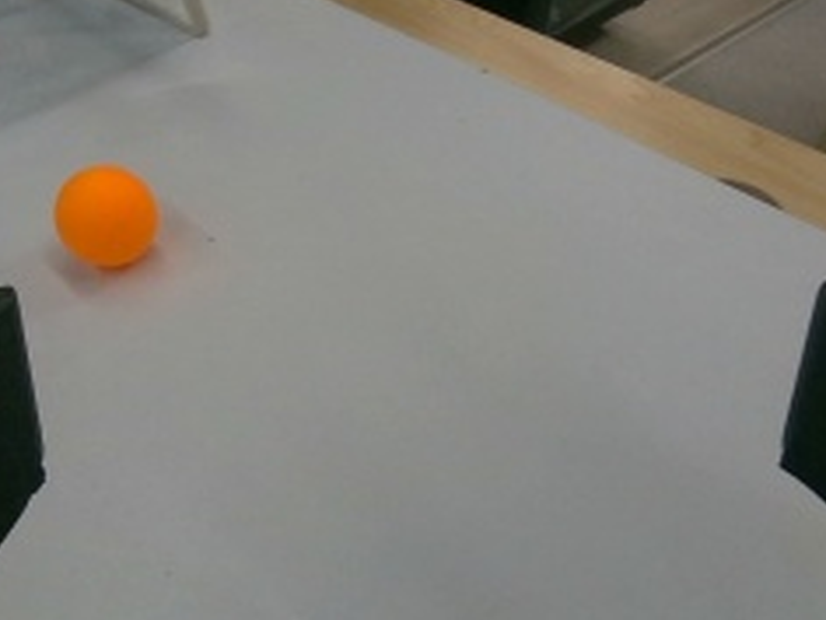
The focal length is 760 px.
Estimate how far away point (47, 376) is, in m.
0.28
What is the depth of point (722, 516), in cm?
24.0
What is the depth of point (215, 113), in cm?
40.0
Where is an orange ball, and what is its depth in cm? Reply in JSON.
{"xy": [106, 215], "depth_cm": 29.2}
